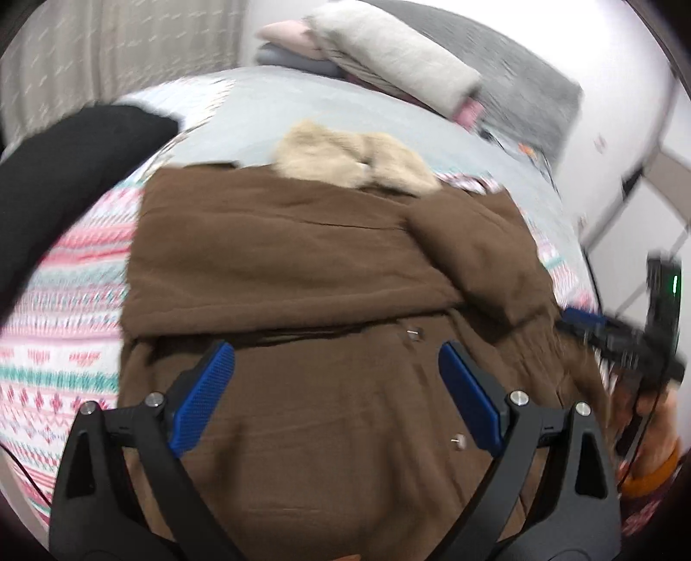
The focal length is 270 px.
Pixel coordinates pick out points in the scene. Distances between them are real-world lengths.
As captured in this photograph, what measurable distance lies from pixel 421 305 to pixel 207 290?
186 millimetres

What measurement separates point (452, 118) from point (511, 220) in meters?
0.954

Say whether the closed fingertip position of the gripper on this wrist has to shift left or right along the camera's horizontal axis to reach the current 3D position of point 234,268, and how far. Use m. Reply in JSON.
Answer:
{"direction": "left", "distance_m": 0.082}

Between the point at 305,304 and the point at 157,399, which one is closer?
the point at 157,399

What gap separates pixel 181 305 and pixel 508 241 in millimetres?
369

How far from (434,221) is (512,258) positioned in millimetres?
112

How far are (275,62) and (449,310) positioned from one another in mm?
1641

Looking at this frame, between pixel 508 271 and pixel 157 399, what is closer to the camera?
pixel 157 399

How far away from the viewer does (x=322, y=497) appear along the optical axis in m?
0.115

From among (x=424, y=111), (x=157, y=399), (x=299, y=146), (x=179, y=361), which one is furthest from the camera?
(x=424, y=111)

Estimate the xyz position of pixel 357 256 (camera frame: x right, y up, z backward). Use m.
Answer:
(0.020, 0.018, -0.253)

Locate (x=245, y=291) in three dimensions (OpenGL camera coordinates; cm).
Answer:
(-6.9, -1.3, -19.5)

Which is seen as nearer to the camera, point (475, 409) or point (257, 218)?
point (475, 409)

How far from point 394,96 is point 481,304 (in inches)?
46.05

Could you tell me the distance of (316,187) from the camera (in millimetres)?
301

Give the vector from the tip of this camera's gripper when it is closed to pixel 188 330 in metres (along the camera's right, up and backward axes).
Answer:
(-0.103, -0.004, -0.032)

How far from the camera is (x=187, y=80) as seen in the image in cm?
75.0

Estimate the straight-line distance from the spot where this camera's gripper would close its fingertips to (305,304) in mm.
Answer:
75

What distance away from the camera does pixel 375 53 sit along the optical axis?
0.882 metres

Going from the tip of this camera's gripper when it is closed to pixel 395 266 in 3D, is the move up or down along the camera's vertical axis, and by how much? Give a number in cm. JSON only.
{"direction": "up", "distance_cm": 4.3}

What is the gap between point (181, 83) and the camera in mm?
717

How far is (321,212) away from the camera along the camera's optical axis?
28.3cm

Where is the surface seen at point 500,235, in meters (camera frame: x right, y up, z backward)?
(0.215, 0.052, -0.301)

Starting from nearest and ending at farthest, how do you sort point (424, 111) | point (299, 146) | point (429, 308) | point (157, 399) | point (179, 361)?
point (157, 399)
point (179, 361)
point (429, 308)
point (299, 146)
point (424, 111)

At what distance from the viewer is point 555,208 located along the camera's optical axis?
27.39 inches

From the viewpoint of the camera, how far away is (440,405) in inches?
6.75

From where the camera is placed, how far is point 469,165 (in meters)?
0.636
